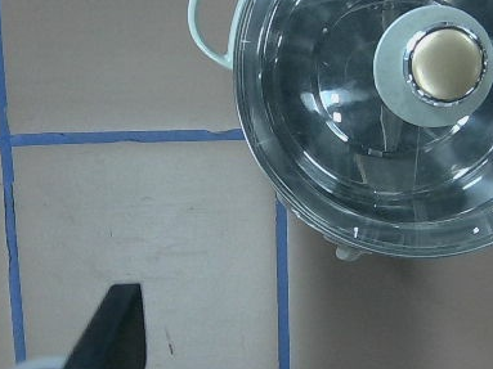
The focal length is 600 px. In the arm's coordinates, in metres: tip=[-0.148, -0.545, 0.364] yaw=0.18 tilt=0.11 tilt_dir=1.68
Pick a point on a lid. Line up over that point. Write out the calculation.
Lid: at (425, 37)
Spot straight below the gripper: (303, 177)
Offset right in the image: about 0.065 m
Offset up in the image: about 0.083 m
Image right, in the arm's axes = (cos(yaw), sin(yaw)) = (cos(0.18), sin(0.18)) = (0.984, 0.179)
Image up, in the arm's axes = (-sin(yaw), cos(yaw)) = (-0.179, 0.984)
Move = offset right * image right + offset up * image up = 0.065 * (0.984, 0.179) + 0.083 * (-0.179, 0.984) = (0.049, 0.093) m
Goal = tip + move = (-0.148, -0.545) + (0.049, 0.093) = (-0.099, -0.452) m
Length of the move = sqrt(0.049^2 + 0.093^2) = 0.105 m
Lined up before moving (within 0.02 m)? 0.105 >= 0.02, so no
